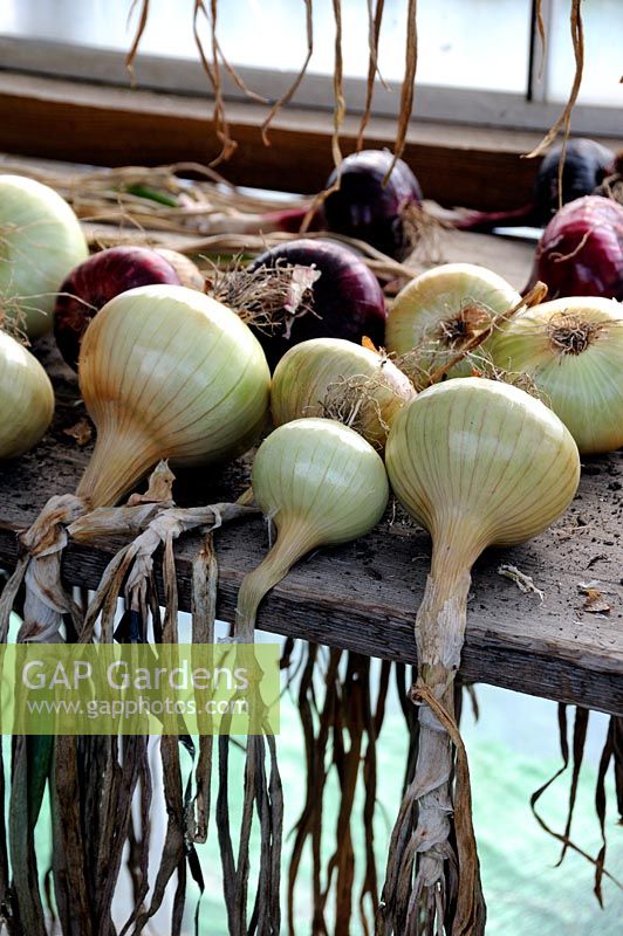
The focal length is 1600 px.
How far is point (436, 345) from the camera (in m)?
0.813
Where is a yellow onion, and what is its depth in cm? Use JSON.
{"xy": [166, 386], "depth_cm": 73.3}
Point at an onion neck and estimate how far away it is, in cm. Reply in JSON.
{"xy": [271, 572], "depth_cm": 69.5}
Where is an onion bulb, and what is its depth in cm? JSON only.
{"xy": [465, 513], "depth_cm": 68.4}
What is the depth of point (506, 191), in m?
1.241
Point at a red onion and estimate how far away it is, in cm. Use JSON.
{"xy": [547, 186], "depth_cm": 107.8}
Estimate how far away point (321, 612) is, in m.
0.686
